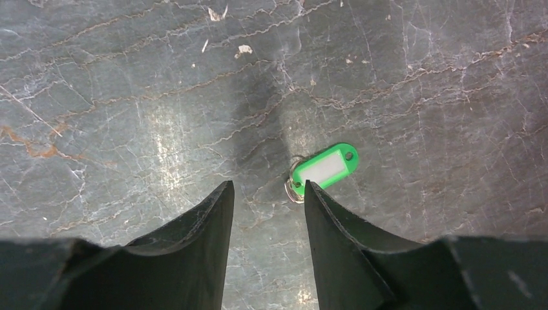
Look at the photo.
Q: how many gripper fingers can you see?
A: Two.
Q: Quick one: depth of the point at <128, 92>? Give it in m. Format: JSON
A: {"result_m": 0.165}
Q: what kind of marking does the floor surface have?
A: It's dark grey stone with thin, pale and brownish crack-like veins running across it.
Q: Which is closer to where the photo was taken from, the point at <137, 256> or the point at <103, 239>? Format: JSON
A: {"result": "point at <137, 256>"}
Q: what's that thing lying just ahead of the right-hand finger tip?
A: It's a green plastic key tag with a metal ring.
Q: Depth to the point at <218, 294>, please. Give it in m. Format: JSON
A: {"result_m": 0.103}
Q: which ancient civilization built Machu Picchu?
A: The Inca.
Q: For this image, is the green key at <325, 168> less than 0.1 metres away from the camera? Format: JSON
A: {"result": false}
